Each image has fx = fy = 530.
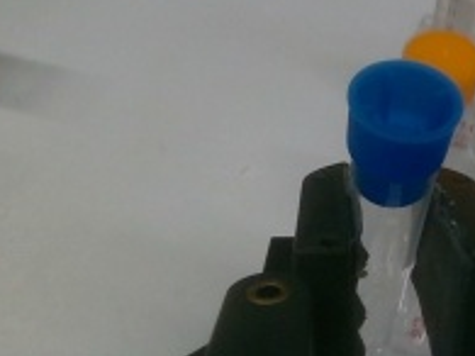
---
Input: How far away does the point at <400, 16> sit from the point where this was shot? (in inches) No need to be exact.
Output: About 13 inches
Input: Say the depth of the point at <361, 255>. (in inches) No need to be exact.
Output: About 3 inches
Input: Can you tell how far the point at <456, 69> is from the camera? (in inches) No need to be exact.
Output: About 5 inches
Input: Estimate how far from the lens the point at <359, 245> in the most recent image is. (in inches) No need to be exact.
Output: About 3 inches
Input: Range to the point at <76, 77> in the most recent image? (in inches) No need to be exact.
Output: About 13 inches
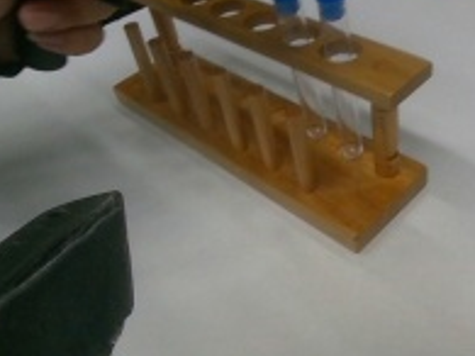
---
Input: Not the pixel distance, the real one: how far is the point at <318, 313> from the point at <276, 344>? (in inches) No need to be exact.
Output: About 1 inch
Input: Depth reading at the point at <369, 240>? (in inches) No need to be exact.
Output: About 11 inches
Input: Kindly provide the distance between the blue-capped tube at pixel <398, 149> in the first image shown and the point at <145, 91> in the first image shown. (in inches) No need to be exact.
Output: About 10 inches
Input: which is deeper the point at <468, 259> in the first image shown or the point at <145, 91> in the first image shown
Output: The point at <145, 91> in the first image shown
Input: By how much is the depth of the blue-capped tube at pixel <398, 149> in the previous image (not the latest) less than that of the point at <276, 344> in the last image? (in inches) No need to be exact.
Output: 7 inches
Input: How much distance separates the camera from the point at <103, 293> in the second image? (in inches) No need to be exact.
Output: About 3 inches
